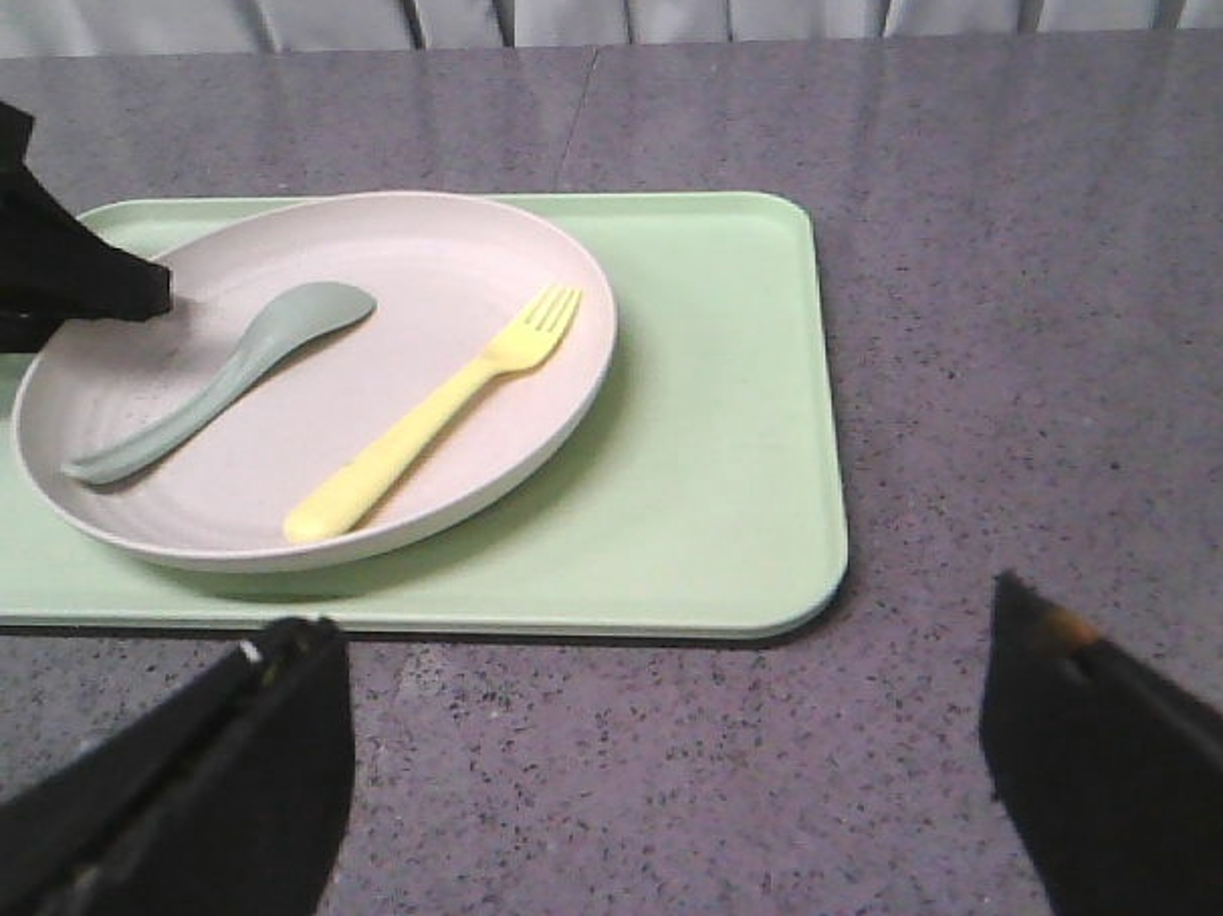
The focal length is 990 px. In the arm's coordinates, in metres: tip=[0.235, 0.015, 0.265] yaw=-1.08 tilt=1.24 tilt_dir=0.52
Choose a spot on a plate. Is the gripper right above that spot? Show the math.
Plate: pixel (445, 271)
Spot straight below the gripper: below the image
Offset right in the image ~ -0.105 m
Offset up in the image ~ 0.323 m
Image right, in the arm's axes = (cos(yaw), sin(yaw)) = (cos(-1.08), sin(-1.08)) = (0.471, -0.882)
Image up, in the arm's axes = (-sin(yaw), cos(yaw)) = (0.882, 0.471)
Move = offset right * image right + offset up * image up = -0.105 * (0.471, -0.882) + 0.323 * (0.882, 0.471) = (0.235, 0.245) m
Goal = tip + move = (0.235, 0.015) + (0.235, 0.245) = (0.470, 0.260) m
Distance to move = sqrt(0.235**2 + 0.245**2) = 0.339 m
Lined up (within 0.02 m)? 0.339 >= 0.02, so no
